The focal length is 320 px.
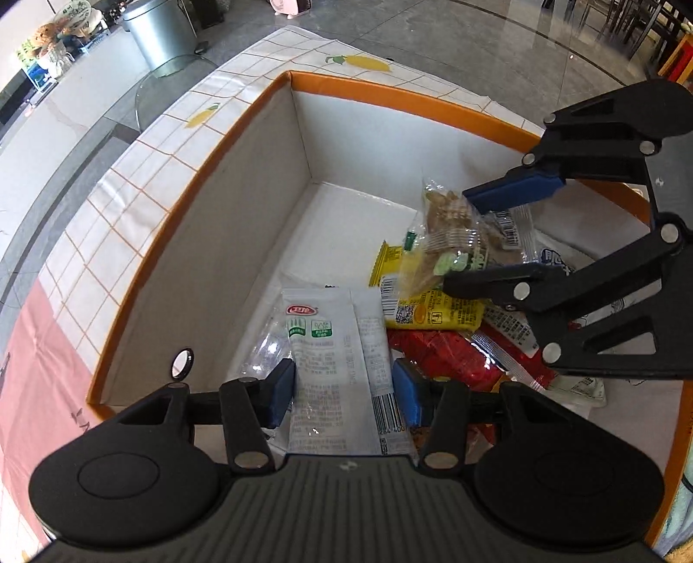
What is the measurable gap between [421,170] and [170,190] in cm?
22.3

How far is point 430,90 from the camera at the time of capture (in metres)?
0.284

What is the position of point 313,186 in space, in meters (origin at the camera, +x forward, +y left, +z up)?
(0.247, 0.027, 0.082)

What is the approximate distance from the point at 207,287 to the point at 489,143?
0.629 feet

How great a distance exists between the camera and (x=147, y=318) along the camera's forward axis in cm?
13.6

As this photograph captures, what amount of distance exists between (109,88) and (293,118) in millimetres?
1500

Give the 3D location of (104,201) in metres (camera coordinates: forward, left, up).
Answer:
(0.266, 0.262, 0.095)

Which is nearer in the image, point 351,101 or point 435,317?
point 435,317

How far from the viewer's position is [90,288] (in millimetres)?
234

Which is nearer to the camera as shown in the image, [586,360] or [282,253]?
[586,360]

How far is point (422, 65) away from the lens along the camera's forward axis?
0.941m

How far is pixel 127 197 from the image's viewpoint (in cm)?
26.4

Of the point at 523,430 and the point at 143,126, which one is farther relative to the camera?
the point at 143,126

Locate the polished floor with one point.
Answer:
[498, 48]

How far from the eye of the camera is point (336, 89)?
17.6cm

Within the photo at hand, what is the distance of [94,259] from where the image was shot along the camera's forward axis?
244 millimetres

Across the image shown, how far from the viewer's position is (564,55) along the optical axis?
103.8 centimetres

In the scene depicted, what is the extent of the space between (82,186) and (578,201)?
136.7 centimetres
